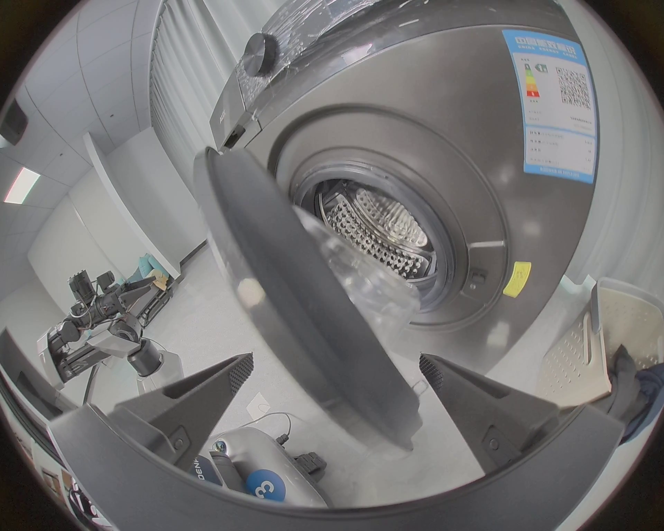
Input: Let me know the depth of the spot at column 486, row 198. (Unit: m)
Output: 0.123 m
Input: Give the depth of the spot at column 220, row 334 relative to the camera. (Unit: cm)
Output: 103.4 cm
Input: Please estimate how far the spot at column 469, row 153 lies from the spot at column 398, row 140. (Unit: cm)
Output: 6.5 cm
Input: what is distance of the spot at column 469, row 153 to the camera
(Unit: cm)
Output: 10.7 cm
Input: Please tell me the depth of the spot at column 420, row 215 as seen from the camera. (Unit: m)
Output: 0.182 m
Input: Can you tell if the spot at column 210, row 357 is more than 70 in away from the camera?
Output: no
